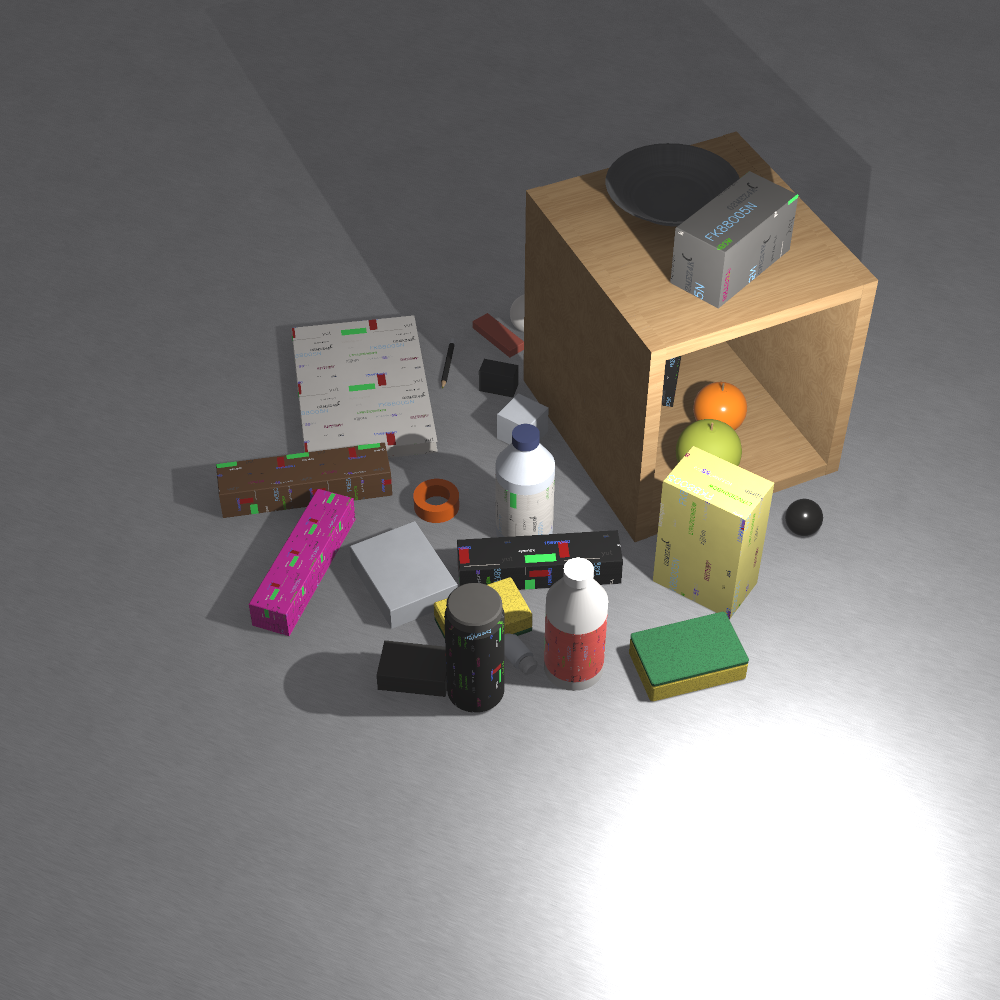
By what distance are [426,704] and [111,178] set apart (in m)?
1.032

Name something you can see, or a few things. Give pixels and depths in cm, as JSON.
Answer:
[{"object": "box", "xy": [402, 573], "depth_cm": 184.6}, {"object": "cube", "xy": [521, 414], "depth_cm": 199.8}]

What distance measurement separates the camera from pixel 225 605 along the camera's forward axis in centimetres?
185.6

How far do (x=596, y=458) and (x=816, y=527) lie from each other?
0.263 metres

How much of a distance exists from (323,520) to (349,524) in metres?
0.044

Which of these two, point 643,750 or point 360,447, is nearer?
point 643,750

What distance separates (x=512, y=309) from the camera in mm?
2140

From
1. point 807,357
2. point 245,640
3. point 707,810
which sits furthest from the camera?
point 807,357

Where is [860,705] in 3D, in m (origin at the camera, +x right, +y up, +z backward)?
(0.378, -0.215, -1.763)

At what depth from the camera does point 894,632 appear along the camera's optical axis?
6.003 feet

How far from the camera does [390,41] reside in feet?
8.633

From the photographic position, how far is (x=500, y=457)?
1.848 metres

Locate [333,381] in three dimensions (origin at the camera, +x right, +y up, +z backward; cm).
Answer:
(-20.5, 14.6, -207.4)

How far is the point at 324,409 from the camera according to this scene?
6.693 ft

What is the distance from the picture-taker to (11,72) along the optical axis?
2572 millimetres

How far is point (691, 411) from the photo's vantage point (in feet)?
6.691

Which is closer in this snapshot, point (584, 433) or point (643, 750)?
point (643, 750)

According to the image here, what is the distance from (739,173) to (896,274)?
42.5cm
